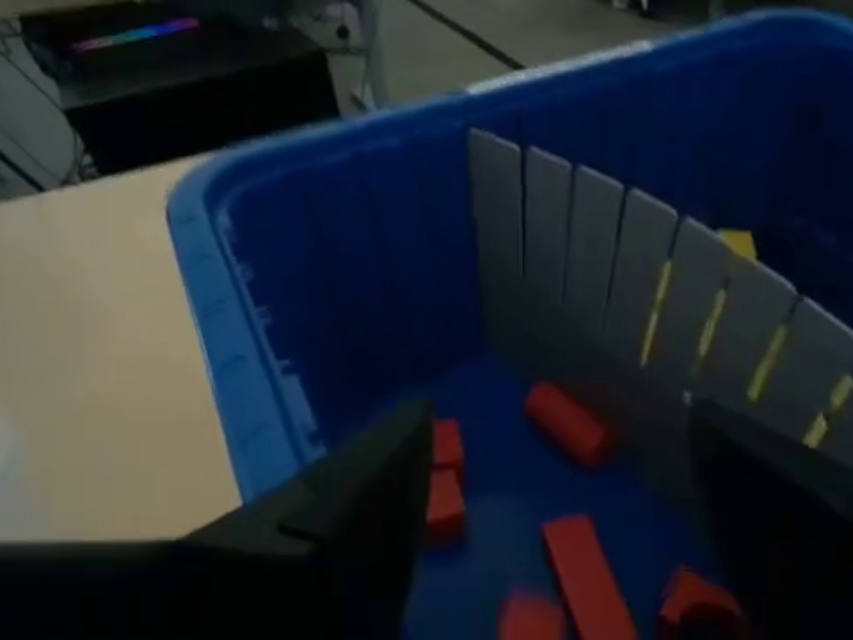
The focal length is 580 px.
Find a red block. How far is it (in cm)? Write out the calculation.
Position in the image: (594, 601)
Opposite edges: (562, 591), (610, 573)
Size in pixels = sqrt((610 - 562)^2 + (591 - 573)^2) = 51 px
Physical size: about 2.7 cm
Distance from the camera = focal length * physical size / size in pixels = 580 * 2.7 / 51 = 30.7 cm
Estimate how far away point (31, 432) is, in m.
0.437
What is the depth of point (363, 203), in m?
0.315
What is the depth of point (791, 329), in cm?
21.7
